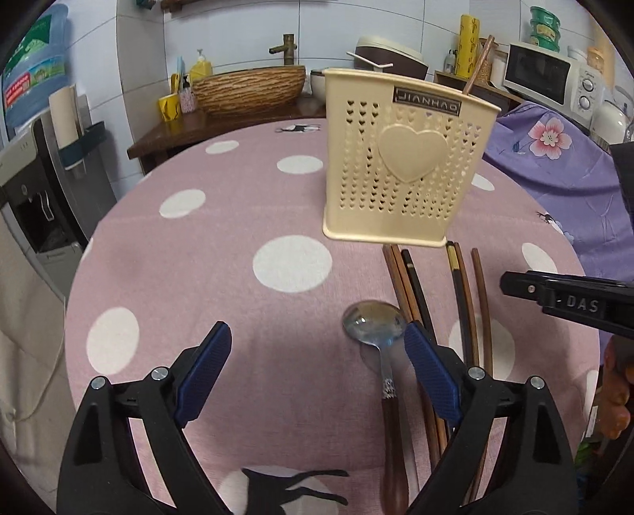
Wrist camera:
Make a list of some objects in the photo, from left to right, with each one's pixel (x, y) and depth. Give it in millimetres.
yellow cup: [169, 106], 677 mm
yellow soap bottle: [202, 68], 687 mm
brown woven basin: [259, 89], 550 mm
metal spoon: [377, 324], 169 mm
wooden chopstick: [396, 268], 206 mm
cream plastic basket: [404, 153], 166 mm
wooden chopstick: [474, 357], 144 mm
wooden chopstick: [487, 364], 141 mm

